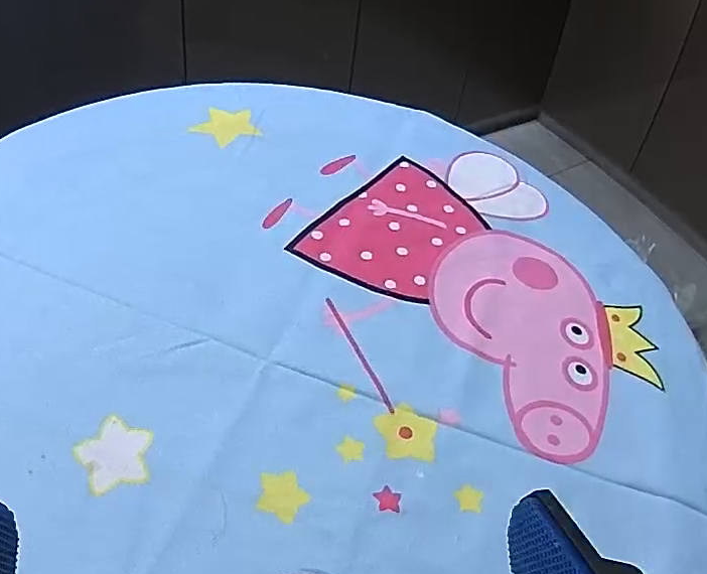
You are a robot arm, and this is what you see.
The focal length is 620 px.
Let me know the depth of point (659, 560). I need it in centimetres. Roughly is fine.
approx. 25 centimetres
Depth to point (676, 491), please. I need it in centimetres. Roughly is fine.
approx. 28 centimetres
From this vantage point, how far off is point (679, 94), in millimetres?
approx. 1258 millimetres
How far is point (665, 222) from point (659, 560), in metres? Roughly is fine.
approx. 1.37 metres
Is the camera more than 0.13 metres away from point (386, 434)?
yep
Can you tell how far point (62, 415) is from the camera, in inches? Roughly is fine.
approx. 10 inches
